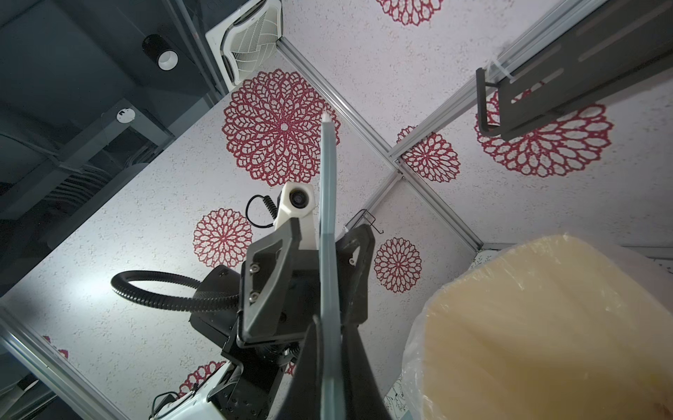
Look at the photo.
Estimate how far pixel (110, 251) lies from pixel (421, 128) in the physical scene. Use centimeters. approx. 89.8 cm
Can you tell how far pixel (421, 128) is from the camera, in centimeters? approx. 61.0 cm
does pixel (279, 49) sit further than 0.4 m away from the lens yep
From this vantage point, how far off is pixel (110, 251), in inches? approx. 25.5 in
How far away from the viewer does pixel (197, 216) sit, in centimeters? approx. 70.0 cm
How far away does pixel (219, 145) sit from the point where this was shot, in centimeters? approx. 73.5 cm
